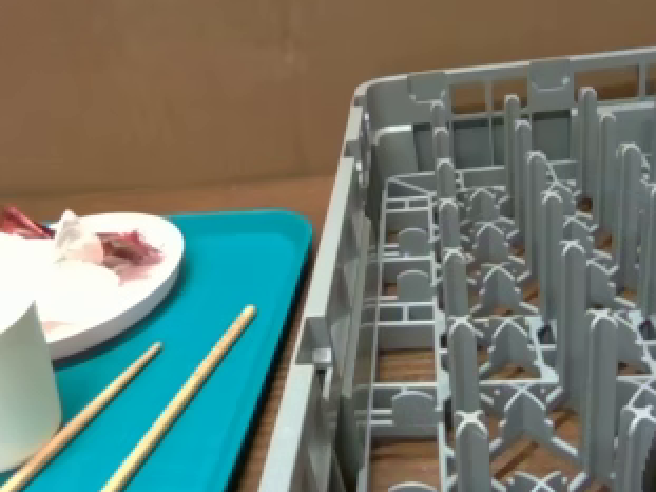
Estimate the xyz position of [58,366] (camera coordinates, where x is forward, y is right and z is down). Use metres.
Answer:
(0.436, -0.171, 0.076)

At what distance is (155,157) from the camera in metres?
0.676

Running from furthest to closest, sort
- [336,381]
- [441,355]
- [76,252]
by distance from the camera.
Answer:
[76,252]
[441,355]
[336,381]

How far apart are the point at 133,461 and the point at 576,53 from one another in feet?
1.503

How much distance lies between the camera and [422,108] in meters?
0.549

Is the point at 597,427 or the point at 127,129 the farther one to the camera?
the point at 127,129

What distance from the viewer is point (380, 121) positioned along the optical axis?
0.552 meters

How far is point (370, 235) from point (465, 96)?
0.626ft

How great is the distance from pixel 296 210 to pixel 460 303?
0.245 meters

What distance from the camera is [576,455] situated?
0.997ft

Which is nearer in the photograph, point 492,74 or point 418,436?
point 418,436

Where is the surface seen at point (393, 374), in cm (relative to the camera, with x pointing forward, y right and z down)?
(38.9, 3.6, 7.1)

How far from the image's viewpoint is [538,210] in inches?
15.93

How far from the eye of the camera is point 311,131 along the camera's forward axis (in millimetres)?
636

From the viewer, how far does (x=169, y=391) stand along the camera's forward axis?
398 millimetres

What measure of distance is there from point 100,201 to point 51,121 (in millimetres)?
95

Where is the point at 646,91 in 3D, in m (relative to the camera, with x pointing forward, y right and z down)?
(0.535, 0.251, -0.122)

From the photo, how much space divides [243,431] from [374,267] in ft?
0.446

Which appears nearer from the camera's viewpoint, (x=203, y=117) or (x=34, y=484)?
(x=34, y=484)

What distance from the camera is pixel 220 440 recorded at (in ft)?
1.180

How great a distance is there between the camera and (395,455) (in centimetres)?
33.6

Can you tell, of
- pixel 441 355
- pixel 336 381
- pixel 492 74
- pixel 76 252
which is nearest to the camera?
pixel 336 381

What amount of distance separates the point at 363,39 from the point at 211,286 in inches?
9.93
